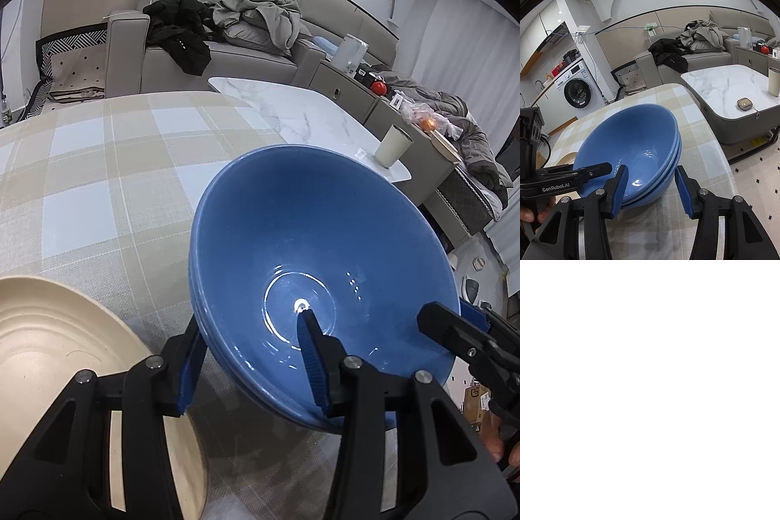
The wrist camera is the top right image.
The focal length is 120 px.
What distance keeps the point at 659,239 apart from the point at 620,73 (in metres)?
2.433

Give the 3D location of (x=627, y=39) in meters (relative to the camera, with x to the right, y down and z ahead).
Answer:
(-0.398, -1.639, 1.740)

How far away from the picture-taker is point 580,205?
2.48 inches

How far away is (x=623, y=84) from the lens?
2.288 meters

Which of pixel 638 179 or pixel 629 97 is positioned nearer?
pixel 638 179

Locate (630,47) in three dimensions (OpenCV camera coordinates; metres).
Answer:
(-0.349, -1.509, 1.852)

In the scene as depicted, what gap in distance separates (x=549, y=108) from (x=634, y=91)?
1812 mm

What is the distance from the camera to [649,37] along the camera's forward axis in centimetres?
163.8

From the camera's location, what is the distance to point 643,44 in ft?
5.981

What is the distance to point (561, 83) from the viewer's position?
154.1 cm

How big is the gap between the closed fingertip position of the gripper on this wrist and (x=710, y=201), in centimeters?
7.4

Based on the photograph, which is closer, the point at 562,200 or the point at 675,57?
the point at 562,200

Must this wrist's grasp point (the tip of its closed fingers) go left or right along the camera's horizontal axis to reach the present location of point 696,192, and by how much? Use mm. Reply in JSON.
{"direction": "right", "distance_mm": 32}

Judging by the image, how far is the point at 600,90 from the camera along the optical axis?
1.778 metres

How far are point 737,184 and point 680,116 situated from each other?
55.7cm

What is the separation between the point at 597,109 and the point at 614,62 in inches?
38.07

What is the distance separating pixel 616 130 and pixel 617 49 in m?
2.272

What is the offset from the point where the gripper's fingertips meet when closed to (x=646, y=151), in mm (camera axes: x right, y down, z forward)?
(-8, -7, 88)

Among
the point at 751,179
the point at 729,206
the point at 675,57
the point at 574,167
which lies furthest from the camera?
the point at 675,57

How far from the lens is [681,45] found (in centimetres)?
148.4

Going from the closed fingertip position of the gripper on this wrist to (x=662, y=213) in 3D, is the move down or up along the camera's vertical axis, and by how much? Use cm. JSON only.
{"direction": "down", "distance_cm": 10.0}

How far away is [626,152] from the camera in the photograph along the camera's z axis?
0.738 ft

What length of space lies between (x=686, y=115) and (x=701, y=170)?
0.181m

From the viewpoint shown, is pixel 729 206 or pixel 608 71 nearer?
pixel 729 206

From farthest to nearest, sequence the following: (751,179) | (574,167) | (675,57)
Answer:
1. (675,57)
2. (751,179)
3. (574,167)

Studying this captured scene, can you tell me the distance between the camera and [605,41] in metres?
1.717

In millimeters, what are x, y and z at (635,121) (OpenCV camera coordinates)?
(-26, -16, 222)
